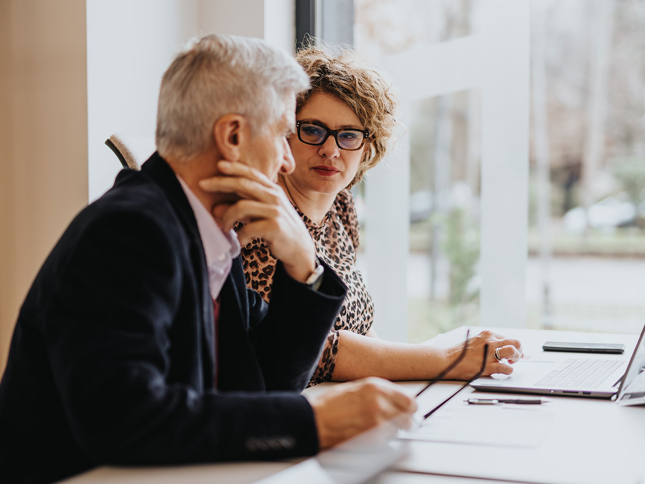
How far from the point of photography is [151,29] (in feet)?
8.11

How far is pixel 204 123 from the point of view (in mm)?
989

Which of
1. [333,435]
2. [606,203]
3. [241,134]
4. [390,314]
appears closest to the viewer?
[333,435]

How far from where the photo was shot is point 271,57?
1.03 meters

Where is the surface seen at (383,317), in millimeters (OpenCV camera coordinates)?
(274, 336, 3060)

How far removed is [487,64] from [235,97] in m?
2.04

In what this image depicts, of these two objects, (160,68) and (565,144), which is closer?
(160,68)

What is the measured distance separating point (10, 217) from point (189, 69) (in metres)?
1.73

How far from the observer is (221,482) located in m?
0.82

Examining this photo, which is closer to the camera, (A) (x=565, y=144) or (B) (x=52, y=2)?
(B) (x=52, y=2)

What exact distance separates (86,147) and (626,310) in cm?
262

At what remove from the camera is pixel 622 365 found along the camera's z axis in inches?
58.7

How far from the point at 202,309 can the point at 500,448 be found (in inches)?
18.4

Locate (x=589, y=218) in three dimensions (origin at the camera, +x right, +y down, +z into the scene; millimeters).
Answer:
(1559, -139, 3978)

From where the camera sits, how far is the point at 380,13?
3217mm

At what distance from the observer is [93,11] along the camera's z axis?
2238 millimetres

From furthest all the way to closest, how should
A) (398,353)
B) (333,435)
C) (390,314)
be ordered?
1. (390,314)
2. (398,353)
3. (333,435)

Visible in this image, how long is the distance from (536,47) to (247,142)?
2.77 meters

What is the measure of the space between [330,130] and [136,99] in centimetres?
97

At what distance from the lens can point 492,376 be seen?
1.40 m

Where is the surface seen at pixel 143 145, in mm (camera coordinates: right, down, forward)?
(-440, -237, 1702)

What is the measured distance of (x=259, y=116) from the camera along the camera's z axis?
1.02 m

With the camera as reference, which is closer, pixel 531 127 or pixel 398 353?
pixel 398 353
